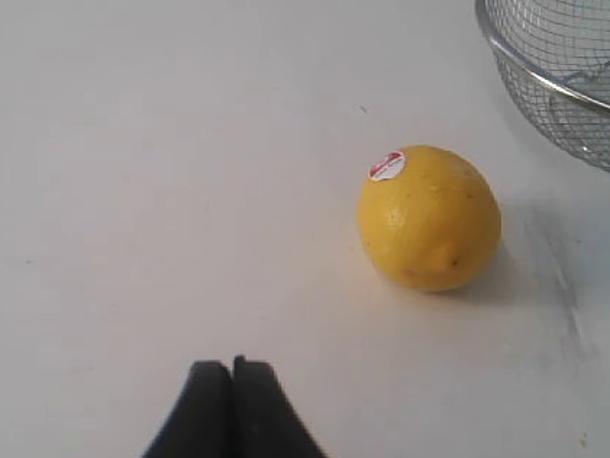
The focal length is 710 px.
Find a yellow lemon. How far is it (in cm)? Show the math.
Position in the image: (429, 216)
Opposite edges: (414, 145), (444, 290)
Apparent span = sqrt((444 - 414)^2 + (290 - 145)^2) = 148 px
Real span: about 5.9 cm
Depth = focal length * real span / apparent span = 710 * 5.9 / 148 = 28.3 cm
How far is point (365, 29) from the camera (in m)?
0.47
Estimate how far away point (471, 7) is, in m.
0.49
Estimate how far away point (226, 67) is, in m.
0.44
